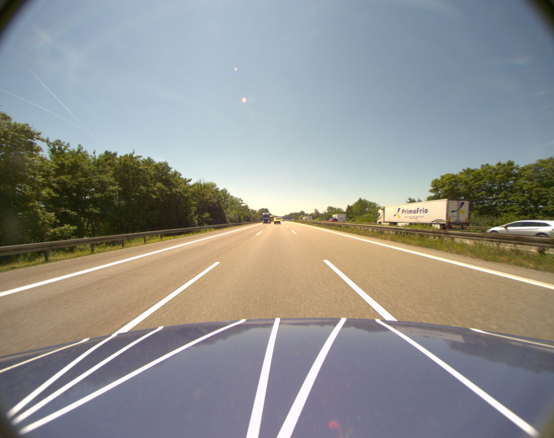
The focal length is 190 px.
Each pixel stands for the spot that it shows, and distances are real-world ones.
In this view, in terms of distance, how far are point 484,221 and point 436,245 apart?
18416mm

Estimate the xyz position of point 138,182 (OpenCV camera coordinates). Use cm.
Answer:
(-1416, -388, 1974)

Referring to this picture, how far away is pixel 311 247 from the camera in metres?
10.7

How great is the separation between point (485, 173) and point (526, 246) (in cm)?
3503

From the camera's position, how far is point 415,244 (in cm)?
1077

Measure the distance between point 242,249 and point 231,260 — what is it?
8.28ft

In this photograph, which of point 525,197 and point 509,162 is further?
point 509,162

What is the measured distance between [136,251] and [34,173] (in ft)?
23.1

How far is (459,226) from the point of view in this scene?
71.9ft

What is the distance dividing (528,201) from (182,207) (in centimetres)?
4749

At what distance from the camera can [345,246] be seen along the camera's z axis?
10.9m

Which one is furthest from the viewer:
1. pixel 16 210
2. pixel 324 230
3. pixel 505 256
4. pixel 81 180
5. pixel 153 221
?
pixel 324 230

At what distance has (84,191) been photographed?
1473 cm

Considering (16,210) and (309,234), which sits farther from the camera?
(309,234)

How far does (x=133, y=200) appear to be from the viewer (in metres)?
18.0

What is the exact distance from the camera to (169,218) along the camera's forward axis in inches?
940

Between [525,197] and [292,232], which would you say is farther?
[525,197]

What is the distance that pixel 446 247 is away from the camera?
9019 mm

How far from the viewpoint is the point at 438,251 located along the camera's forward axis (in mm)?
8670

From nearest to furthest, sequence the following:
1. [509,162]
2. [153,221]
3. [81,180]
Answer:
1. [81,180]
2. [153,221]
3. [509,162]

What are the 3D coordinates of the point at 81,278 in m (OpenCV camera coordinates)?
(-5.89, 1.73, 5.83)

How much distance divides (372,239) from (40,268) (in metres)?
17.0

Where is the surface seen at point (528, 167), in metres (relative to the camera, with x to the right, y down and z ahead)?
(31.98, -6.83, 24.88)
